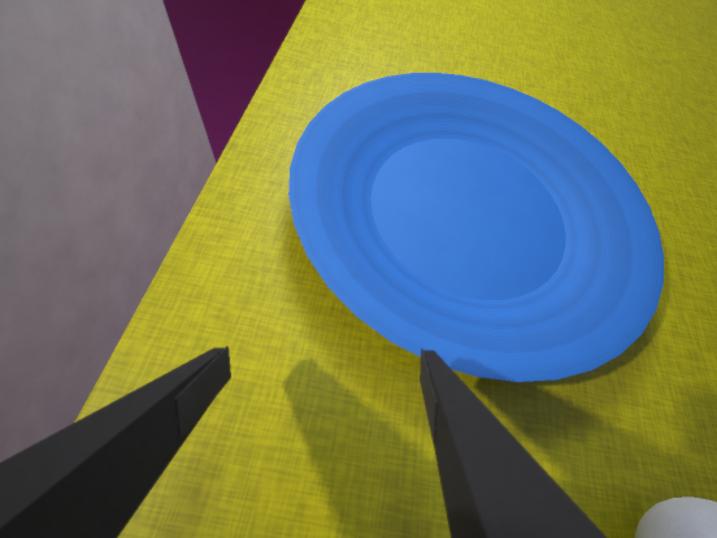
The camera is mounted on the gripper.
The depth at the plate @ (476, 226) is 21.5 centimetres.
Measured from the camera, the point at (470, 33) is 33.5 centimetres away.
Between the point at (303, 198) and the plate @ (476, 226), the distance is 10.5 centimetres.
Going straight from the point at (396, 248) to the point at (470, 33) covers 26.8 centimetres.
The distance between the camera and the point at (303, 198) comes out to 19.0 centimetres.
